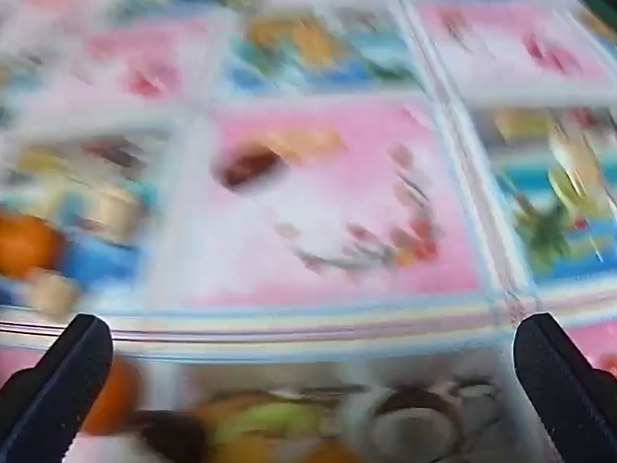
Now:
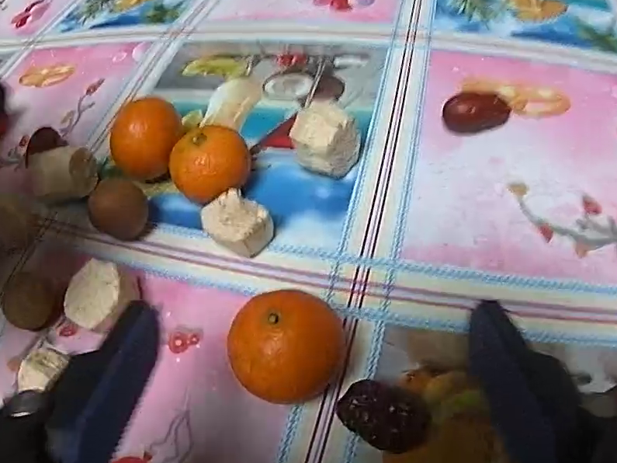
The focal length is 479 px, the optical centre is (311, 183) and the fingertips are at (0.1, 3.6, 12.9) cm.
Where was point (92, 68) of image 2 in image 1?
out of view
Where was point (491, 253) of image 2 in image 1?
[263, 291]
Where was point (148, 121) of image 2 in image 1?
out of view
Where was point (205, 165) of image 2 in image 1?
[17, 251]
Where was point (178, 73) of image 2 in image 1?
[9, 170]
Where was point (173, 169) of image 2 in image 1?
out of view
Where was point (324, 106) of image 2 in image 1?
[119, 187]
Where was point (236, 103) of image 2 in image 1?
[49, 193]
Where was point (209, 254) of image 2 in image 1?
[31, 323]
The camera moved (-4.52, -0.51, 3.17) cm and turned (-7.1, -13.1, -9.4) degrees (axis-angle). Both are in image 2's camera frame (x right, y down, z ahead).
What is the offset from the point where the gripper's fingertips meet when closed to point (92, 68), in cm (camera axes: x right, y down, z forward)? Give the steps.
Same point in image 1: out of view, so can't triangulate
Estimated depth ≈ 27.7 cm
Right of the camera ≈ -13.9 cm
Down from the camera ≈ -7.3 cm
Offset = (right, down, depth) - fingertips = (-13.9, -7.3, 27.7) - (0.1, 3.6, 12.9) = (-14.0, -10.9, 14.8) cm
Between the fingers? no
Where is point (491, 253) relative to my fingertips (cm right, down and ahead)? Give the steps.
Same point in image 1: (263, 291)
Lens distortion: too large to triangulate
Estimated depth ≈ 16.1 cm
Right of the camera ≈ 6.4 cm
Down from the camera ≈ 2.5 cm
Offset = (right, down, depth) - fingertips = (6.4, 2.5, 16.1) - (0.1, 3.6, 12.9) = (6.3, -1.1, 3.2) cm
Between the fingers? no
